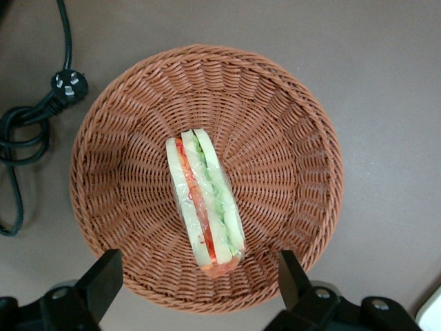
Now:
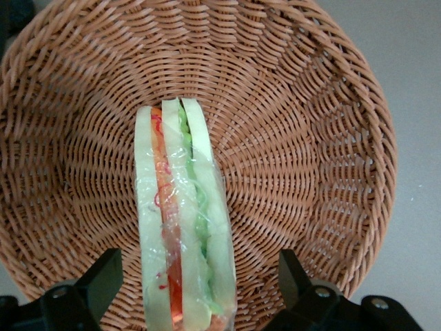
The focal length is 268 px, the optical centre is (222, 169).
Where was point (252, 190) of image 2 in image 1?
[250, 183]
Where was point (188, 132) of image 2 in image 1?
[201, 151]
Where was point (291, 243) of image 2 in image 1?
[284, 218]
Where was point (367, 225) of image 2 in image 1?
[329, 195]
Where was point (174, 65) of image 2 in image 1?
[185, 107]
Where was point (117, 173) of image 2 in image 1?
[156, 185]
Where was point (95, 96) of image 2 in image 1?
[135, 136]
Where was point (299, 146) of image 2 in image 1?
[278, 148]
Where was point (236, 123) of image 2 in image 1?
[232, 140]
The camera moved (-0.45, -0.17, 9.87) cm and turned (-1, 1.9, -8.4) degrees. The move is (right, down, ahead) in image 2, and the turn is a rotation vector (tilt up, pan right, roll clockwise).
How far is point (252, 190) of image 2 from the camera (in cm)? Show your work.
Same point in image 1: (250, 183)
Lens distortion: small
Without the rotation = (250, 183) rotated by (1, -1.9, 8.4) degrees = (239, 182)
Parallax in x = 239 − 252 = -13 px
Pixels from centre = 239 − 222 = 17 px
Depth = (focal length × move right − pixels from centre × move ahead) / parallax = (268 × (-0.45) − 17 × 9.87) / (-13) = (-120.6 − 167.79) / (-13) = -288.39 / (-13) = 22.2 cm
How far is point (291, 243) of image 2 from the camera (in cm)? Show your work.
Same point in image 1: (284, 218)
Lens distortion: small
Without the rotation = (284, 218) rotated by (1, -1.9, 8.4) degrees = (267, 221)
Parallax in x = 267 − 291 = -24 px
Pixels from centre = 267 − 222 = 45 px
Depth = (focal length × move right − pixels from centre × move ahead) / parallax = (268 × (-0.45) − 45 × 9.87) / (-24) = (-120.6 − 444.15) / (-24) = -564.75 / (-24) = 23.5 cm
